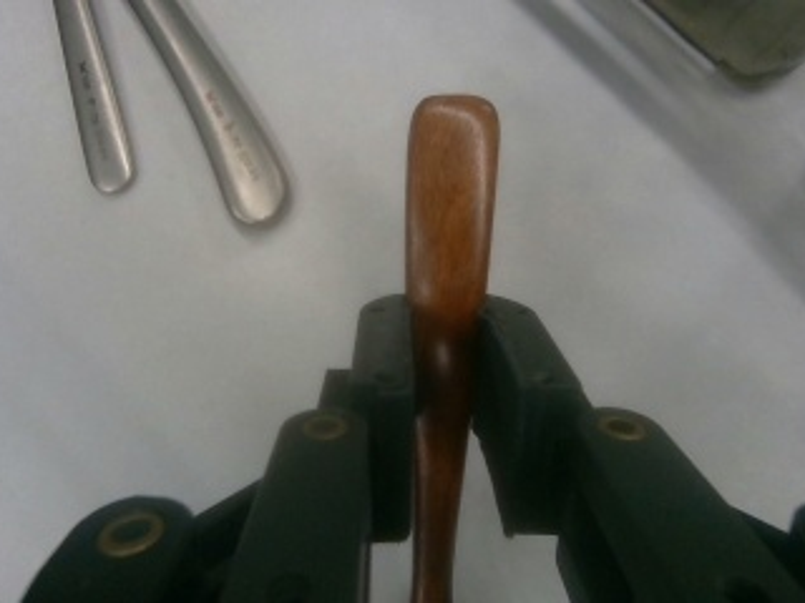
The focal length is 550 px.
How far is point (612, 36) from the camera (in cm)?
15.1
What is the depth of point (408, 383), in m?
0.07
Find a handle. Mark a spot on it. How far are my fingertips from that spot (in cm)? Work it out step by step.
Where the fingertips would meet: at (437, 333), depth ≈ 11.2 cm
Handle: at (252, 182), depth ≈ 15.4 cm
Ahead = object depth - fingertip depth = 15.4 - 11.2 = 4.2 cm
Right of the fingertips ≈ -4.8 cm
Down from the fingertips ≈ -4.0 cm
Straight-line distance = √(ahead² + right² + down²) = √(4.2² + (-4.8)² + (-4.0)²) = 7.5 cm
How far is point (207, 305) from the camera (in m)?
0.15
